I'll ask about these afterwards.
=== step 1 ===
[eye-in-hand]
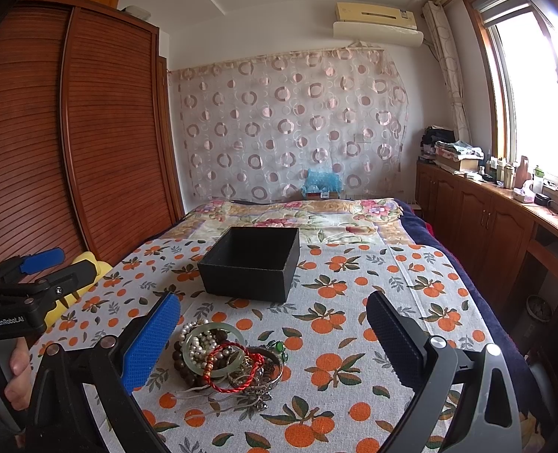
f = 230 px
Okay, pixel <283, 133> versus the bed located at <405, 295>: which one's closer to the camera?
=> the bed located at <405, 295>
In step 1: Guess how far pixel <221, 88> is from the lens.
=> 192 cm
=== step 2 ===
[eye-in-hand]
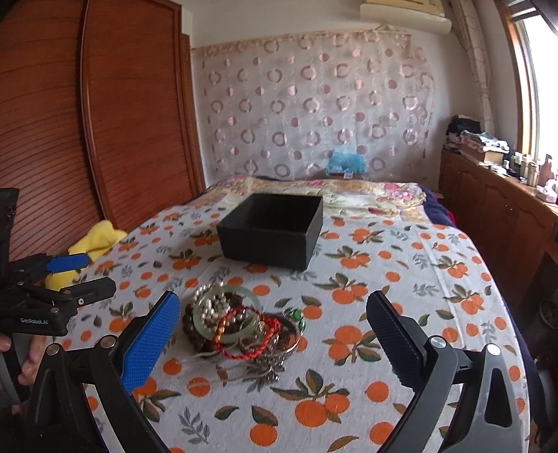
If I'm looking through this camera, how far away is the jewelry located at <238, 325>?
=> 21 cm
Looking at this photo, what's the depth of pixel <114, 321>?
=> 22 cm
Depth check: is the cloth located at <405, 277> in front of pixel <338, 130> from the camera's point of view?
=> yes
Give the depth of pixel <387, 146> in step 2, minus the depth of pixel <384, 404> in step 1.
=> 172 cm
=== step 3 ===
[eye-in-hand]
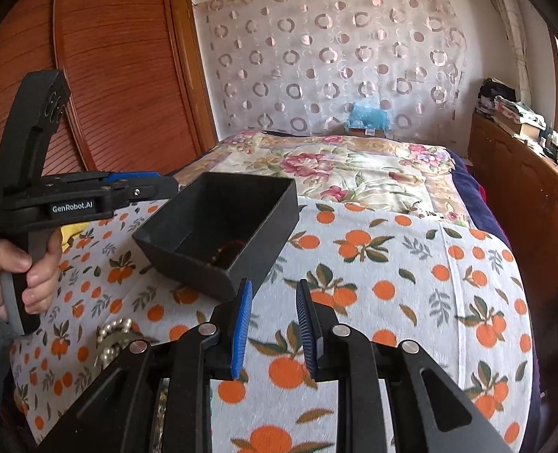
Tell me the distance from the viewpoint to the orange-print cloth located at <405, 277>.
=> 19 cm
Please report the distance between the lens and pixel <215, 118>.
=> 216 cm
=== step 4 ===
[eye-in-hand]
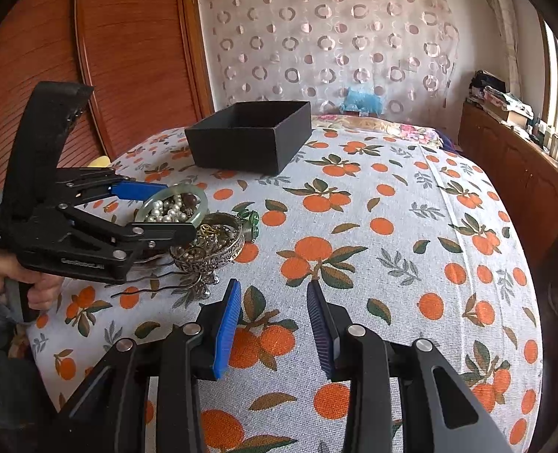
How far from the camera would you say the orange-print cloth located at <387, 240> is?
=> 17 cm
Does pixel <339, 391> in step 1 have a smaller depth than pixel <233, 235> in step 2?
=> yes
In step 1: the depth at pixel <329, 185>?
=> 209 cm
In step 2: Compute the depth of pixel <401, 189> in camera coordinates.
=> 131 cm
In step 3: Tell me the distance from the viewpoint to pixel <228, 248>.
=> 24 cm
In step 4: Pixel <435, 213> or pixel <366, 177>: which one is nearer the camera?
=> pixel <435, 213>
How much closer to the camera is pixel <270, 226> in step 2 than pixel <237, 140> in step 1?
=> 170 cm
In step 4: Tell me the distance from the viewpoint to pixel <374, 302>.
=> 13 cm
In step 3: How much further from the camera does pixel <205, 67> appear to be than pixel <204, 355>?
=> 173 cm
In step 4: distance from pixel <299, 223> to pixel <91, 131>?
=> 103 cm
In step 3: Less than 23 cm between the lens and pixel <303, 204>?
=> no
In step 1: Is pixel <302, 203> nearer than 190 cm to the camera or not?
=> yes
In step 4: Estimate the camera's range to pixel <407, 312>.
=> 12 cm
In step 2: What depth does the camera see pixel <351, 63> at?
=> 161 cm
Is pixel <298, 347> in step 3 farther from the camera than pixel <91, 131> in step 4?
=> no
